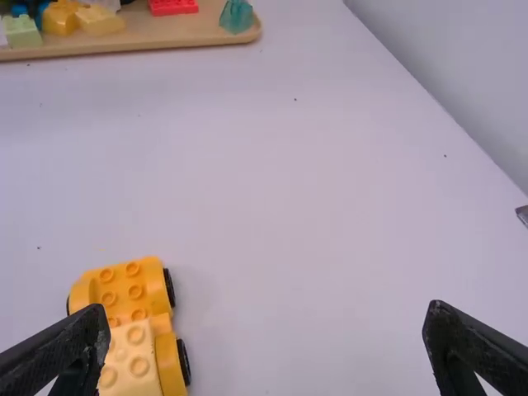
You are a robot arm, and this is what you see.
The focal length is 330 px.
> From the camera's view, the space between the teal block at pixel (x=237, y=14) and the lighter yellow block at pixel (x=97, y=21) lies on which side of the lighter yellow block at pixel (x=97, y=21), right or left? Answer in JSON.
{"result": "right"}
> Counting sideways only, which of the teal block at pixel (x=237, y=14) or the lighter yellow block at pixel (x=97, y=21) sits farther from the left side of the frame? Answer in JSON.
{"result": "the teal block"}
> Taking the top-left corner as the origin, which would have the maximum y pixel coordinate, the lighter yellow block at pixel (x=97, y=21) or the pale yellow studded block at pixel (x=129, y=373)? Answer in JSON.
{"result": "the pale yellow studded block"}
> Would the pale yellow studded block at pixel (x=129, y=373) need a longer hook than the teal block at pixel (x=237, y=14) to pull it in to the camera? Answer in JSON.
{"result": "no"}
